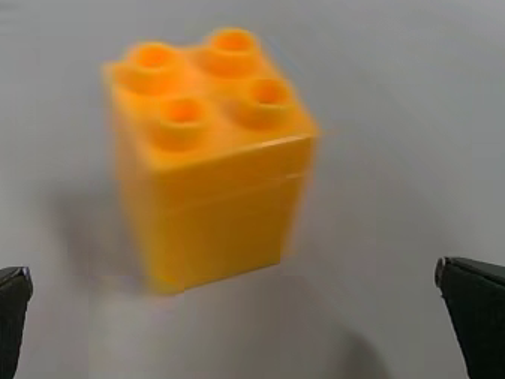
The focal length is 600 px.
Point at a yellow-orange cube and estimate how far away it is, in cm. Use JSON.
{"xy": [216, 135], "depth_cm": 10.8}
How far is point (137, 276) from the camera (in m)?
0.133
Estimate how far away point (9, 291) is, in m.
0.091
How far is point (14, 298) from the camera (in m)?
0.093
